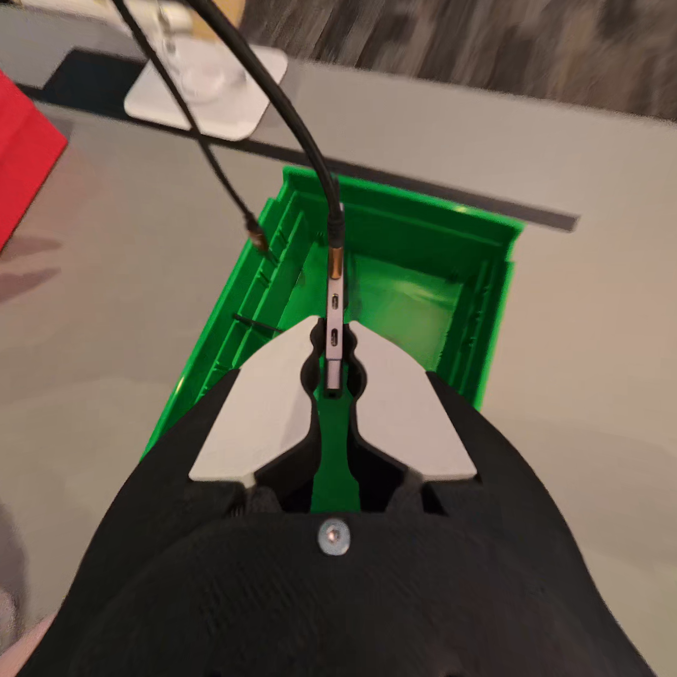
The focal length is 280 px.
the spot at 184,459 camera range - 6.7 centimeters.
the spot at 213,16 / the spot at 184,459 distance - 10.9 centimeters.
depth reading for the spot at 137,309 - 35.6 centimeters.
deeper of the spot at 409,127 and the spot at 153,408 - The spot at 409,127.
the spot at 515,41 distance from lens - 130.5 centimeters.
the spot at 345,71 depth - 41.4 centimeters.
